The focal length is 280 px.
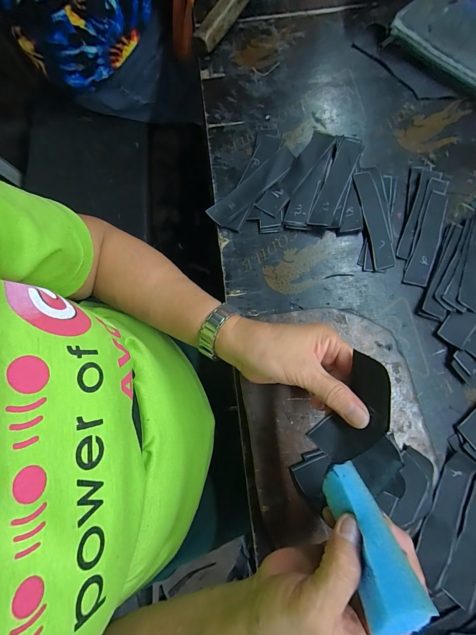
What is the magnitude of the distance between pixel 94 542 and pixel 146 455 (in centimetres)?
8.9

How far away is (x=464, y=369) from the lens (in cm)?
29.7

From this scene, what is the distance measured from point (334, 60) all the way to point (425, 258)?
0.30 metres

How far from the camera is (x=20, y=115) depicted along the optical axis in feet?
3.39

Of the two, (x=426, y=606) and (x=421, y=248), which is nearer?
(x=426, y=606)

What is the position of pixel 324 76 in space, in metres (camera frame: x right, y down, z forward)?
(0.119, -0.332, 0.383)

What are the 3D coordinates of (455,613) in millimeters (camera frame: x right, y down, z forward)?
(202, 274, 257)

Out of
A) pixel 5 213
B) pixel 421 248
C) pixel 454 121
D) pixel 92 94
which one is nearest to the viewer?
pixel 5 213

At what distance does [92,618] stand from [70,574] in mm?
34

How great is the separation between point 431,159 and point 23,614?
54.2 centimetres

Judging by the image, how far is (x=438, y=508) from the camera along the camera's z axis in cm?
27.6

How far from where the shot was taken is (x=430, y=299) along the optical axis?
0.31m

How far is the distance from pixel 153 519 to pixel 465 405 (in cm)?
33.7

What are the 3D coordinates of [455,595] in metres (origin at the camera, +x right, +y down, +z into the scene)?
(0.201, 0.256, 0.256)

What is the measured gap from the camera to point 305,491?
262mm

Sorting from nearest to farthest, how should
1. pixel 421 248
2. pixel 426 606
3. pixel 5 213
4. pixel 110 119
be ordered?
pixel 426 606 → pixel 5 213 → pixel 421 248 → pixel 110 119

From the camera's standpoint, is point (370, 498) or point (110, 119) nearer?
point (370, 498)

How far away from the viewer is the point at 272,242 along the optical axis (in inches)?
13.42

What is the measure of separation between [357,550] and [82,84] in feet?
2.81

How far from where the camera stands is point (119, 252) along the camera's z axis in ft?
0.95

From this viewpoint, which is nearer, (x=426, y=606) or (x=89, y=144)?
(x=426, y=606)

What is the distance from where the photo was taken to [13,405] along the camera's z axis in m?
0.15

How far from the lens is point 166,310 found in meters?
0.27
